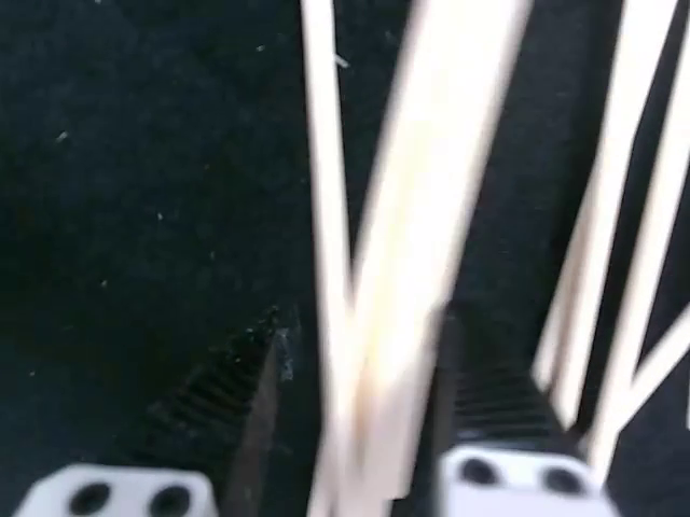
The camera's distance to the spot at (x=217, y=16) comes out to 0.10 m.
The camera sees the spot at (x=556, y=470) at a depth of 0.08 m.
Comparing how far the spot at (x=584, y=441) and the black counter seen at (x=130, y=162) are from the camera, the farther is the spot at (x=584, y=441).
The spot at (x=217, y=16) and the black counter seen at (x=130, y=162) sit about 0.04 m from each other.
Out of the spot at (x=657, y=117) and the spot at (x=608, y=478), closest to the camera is the spot at (x=657, y=117).
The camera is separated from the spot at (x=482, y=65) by 0.10 m.
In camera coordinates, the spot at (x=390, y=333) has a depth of 0.12 m.
